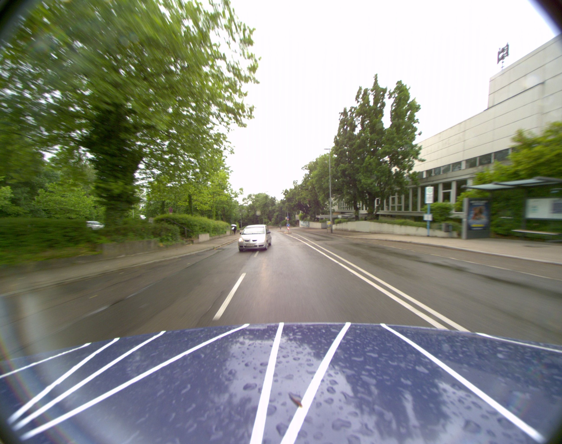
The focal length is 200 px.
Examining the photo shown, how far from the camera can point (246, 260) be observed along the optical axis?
922 cm

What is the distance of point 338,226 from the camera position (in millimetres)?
31377

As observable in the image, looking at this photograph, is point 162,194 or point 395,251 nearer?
point 395,251

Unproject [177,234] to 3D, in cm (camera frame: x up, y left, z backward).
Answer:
(-69, 717, -1349)

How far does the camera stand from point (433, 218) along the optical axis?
13965 mm

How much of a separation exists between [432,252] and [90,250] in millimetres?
15422

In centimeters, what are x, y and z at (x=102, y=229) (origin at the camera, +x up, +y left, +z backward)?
(-31, 972, -1065)

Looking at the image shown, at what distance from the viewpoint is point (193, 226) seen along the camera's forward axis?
1620 centimetres

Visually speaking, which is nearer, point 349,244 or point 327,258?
point 327,258

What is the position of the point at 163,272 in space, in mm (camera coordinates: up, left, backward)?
(-1832, 4510, -7481)

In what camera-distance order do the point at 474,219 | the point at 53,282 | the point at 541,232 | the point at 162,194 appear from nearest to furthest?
the point at 53,282 → the point at 541,232 → the point at 474,219 → the point at 162,194

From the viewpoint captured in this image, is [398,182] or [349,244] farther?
[398,182]

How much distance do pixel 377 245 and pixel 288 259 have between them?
23.3 feet

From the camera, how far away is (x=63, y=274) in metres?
6.73

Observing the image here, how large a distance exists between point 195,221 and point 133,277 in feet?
34.7

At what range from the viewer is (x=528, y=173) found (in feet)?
30.6

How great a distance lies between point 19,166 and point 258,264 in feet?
46.0

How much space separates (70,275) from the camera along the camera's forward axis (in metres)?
6.64

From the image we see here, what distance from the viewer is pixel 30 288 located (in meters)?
5.34

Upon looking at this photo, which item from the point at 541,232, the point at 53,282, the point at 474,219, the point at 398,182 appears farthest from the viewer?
the point at 398,182

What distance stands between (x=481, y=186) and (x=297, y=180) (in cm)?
4219

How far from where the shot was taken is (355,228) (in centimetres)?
2570

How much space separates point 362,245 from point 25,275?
1543 centimetres
